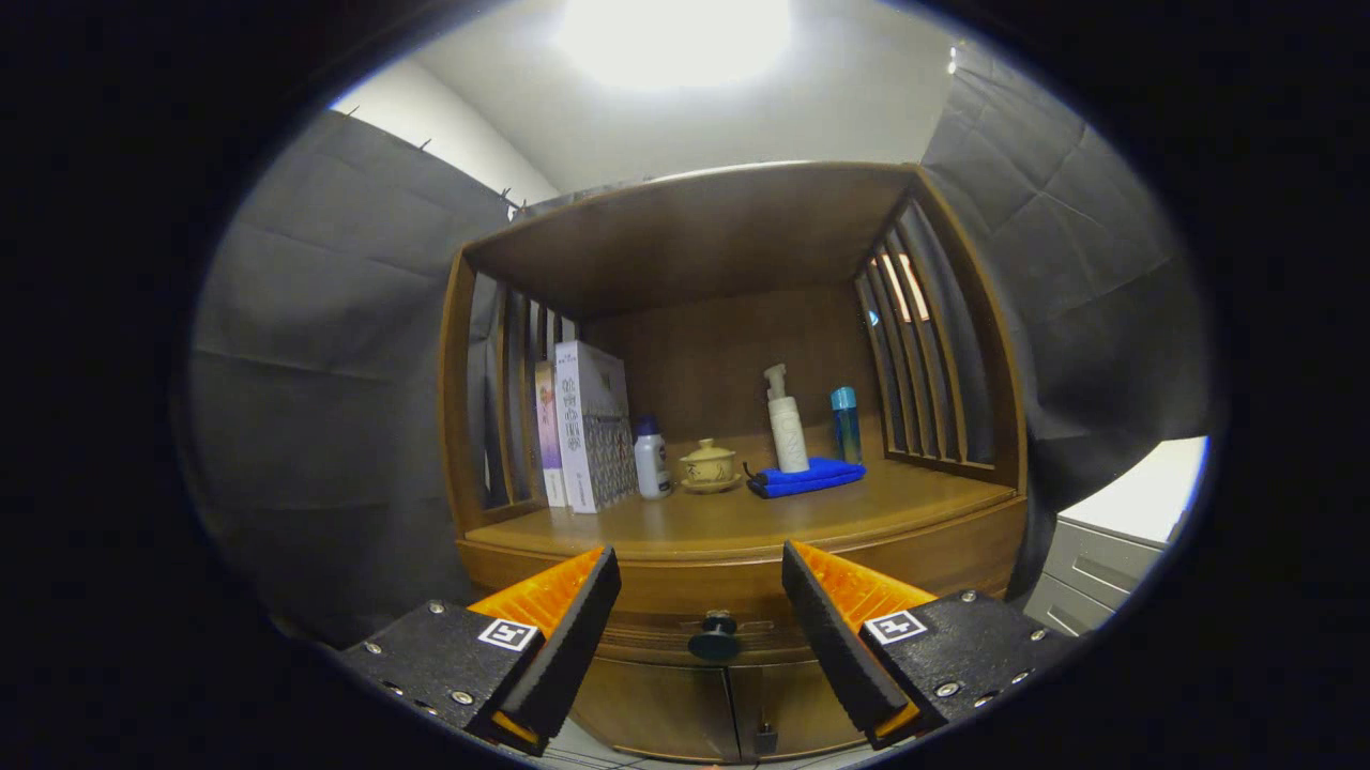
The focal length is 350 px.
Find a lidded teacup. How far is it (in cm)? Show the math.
Pixel: (709, 465)
Endpoints: (681, 471), (734, 461)
Size in pixels = sqrt((734 - 681)^2 + (471 - 461)^2) = 54 px
Actual size ≈ 7.4 cm
Depth = focal length * actual size / size in pixels = 350 * 7.4 / 54 = 48.0 cm
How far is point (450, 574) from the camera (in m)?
0.629
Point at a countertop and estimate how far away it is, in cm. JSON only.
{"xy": [749, 513], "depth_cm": 34.3}
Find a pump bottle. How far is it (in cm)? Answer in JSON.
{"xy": [787, 422], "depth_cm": 49.5}
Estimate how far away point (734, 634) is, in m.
0.222
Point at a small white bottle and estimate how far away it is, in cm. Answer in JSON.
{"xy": [651, 460], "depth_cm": 46.6}
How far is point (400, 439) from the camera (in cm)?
65.2
